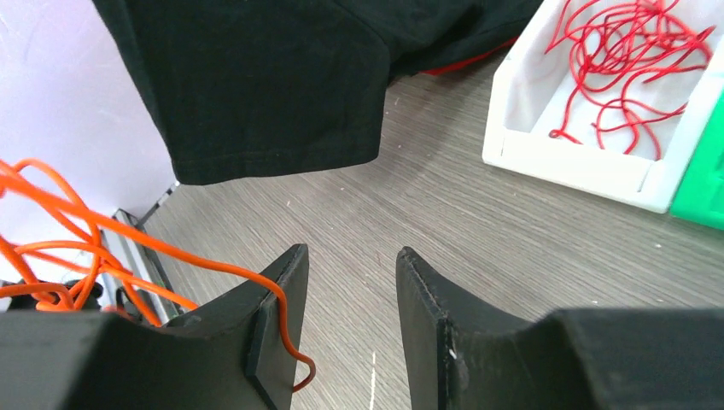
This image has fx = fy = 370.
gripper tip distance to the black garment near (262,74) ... 14.1 centimeters
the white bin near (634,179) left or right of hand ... Right
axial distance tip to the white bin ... 7.3 centimeters
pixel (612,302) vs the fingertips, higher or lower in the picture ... Lower
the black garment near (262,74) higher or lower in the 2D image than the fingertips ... Higher
